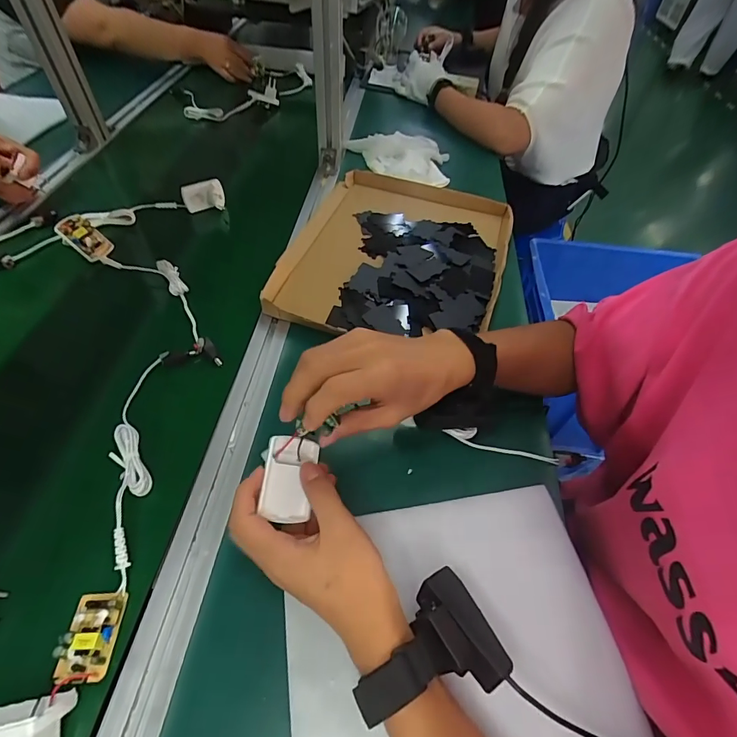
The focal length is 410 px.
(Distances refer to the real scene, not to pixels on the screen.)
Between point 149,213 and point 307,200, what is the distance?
248mm

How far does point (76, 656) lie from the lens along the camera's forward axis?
0.921 ft

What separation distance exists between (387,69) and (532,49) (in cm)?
35.2

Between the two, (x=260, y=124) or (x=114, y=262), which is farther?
(x=260, y=124)

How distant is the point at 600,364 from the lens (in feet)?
1.267

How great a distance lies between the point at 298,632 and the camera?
0.297 m

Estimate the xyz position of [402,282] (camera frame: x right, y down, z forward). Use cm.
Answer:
(4.5, -11.1, 52.7)

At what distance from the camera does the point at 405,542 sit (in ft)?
1.113

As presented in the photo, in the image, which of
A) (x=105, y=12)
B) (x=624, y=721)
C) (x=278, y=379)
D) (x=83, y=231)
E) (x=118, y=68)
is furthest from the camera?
(x=118, y=68)

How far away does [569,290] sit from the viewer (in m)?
1.067

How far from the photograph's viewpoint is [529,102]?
805 millimetres

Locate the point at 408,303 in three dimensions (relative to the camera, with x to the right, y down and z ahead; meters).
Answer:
(0.050, -0.082, 0.507)

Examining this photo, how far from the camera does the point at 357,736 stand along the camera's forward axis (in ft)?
0.877

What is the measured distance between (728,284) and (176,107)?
1087mm

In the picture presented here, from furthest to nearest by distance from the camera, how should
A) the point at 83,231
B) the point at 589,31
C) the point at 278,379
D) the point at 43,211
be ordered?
the point at 589,31, the point at 43,211, the point at 83,231, the point at 278,379

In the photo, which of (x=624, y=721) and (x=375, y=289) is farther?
(x=375, y=289)

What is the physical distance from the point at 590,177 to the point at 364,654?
4.244ft

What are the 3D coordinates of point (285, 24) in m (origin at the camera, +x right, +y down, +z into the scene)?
(-0.222, -0.916, 1.081)

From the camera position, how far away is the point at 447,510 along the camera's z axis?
36.0 centimetres

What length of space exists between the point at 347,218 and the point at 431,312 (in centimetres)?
24.1

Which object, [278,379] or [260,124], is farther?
[260,124]

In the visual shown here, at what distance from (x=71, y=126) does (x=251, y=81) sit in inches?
18.86

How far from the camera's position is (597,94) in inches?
36.77
